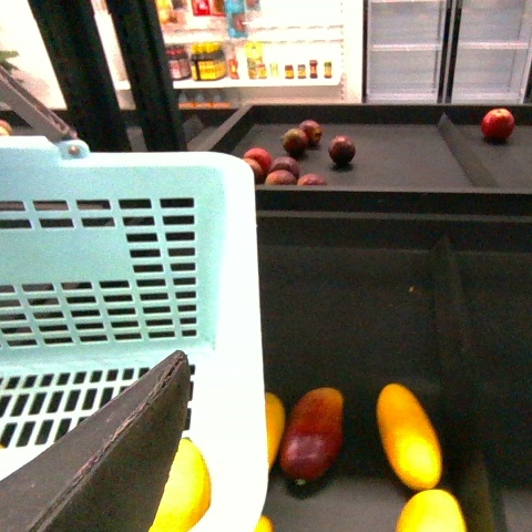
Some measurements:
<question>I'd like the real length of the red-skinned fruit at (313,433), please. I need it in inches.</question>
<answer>Roughly 3.8in.</answer>
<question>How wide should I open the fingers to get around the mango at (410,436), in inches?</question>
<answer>About 2.4in.</answer>
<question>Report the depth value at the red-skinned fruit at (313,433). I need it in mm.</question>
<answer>It's 472mm away.</answer>
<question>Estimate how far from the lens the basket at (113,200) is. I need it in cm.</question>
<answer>Close to 32.9cm.</answer>
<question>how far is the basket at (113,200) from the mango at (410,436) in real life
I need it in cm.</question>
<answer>Looks like 37.4cm.</answer>
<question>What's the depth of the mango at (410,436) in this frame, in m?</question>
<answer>Estimated at 0.481m.</answer>
